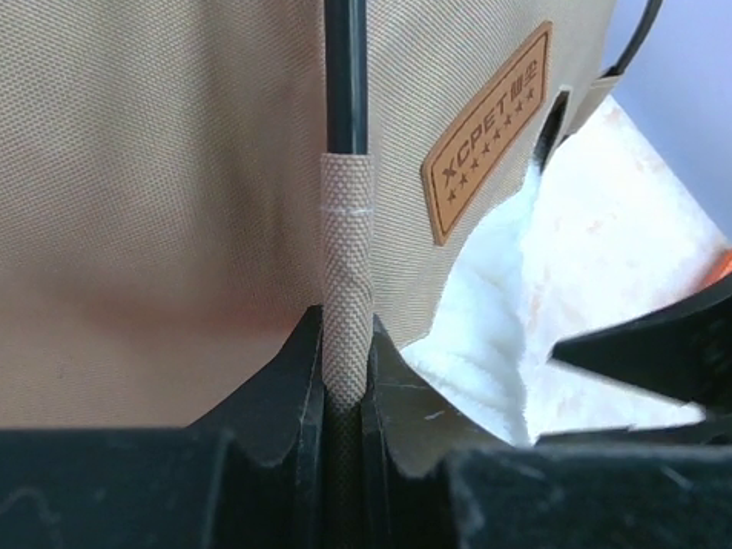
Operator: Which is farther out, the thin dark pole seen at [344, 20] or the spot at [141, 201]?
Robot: spot at [141, 201]
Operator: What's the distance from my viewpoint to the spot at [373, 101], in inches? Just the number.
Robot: 5.0
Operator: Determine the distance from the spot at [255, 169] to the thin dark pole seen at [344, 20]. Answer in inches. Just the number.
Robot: 1.7
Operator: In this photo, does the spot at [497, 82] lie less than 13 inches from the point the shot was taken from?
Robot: Yes.
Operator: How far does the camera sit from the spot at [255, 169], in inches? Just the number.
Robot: 5.1
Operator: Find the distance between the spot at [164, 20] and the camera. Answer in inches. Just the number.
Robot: 4.5
